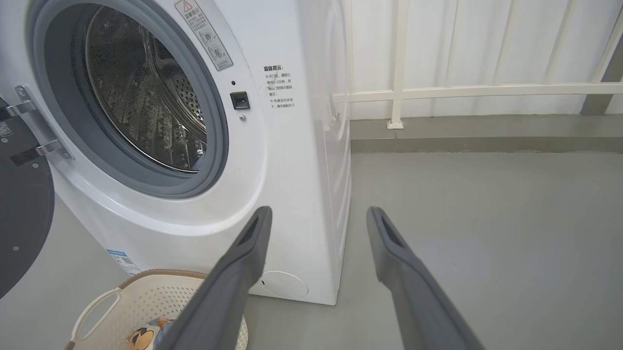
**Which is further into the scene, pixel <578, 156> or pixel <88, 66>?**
pixel <578, 156>

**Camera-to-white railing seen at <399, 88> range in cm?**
approximately 94.6 centimetres

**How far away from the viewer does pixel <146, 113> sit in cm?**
approximately 58.3 centimetres

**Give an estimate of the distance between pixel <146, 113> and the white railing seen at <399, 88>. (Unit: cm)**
approximately 86.5 centimetres

